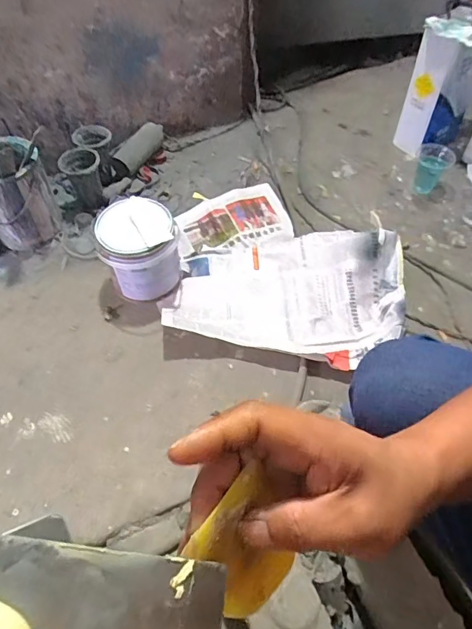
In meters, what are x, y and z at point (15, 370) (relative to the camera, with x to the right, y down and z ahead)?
(-0.439, 0.111, 0.894)

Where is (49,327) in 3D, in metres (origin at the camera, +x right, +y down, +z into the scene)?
(-0.394, 0.029, 0.956)

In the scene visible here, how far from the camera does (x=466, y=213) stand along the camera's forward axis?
3.717 ft

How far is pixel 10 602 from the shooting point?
17.5 centimetres

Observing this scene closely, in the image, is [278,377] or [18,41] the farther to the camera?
[18,41]

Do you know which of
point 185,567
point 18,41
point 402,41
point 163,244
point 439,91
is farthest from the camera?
point 402,41

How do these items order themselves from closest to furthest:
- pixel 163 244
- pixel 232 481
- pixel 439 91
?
1. pixel 232 481
2. pixel 163 244
3. pixel 439 91

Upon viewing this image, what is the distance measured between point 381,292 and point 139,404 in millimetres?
550

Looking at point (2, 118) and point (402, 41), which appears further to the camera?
point (402, 41)

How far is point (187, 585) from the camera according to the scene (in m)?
0.204

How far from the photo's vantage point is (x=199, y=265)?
3.403ft

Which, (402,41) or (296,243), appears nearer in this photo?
(296,243)

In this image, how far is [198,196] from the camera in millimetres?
1141

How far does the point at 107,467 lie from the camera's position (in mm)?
785

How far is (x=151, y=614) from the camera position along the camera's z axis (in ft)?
0.640

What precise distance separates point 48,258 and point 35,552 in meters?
0.983

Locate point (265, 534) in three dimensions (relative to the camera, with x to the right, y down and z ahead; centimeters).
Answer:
(1.4, 10.7, 22.0)

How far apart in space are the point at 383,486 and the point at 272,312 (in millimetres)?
754

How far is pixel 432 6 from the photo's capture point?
5.048ft

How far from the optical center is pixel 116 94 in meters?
1.167

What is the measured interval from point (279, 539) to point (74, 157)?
1.080 m

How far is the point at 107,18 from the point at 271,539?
3.800 ft

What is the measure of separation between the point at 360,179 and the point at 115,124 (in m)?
0.659
